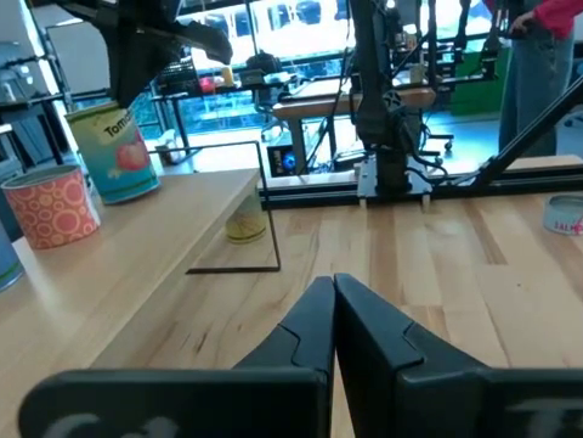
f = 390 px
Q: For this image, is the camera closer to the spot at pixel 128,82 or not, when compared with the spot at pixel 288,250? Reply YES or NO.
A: YES
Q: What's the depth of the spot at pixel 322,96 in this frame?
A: 2013 mm
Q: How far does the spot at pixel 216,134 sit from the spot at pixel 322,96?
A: 2018 mm
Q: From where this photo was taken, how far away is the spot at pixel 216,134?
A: 3819 mm
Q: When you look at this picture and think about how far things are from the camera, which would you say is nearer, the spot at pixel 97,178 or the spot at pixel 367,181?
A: the spot at pixel 97,178
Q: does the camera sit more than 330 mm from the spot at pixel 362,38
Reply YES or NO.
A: YES
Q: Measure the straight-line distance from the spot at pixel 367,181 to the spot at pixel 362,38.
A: 245 mm
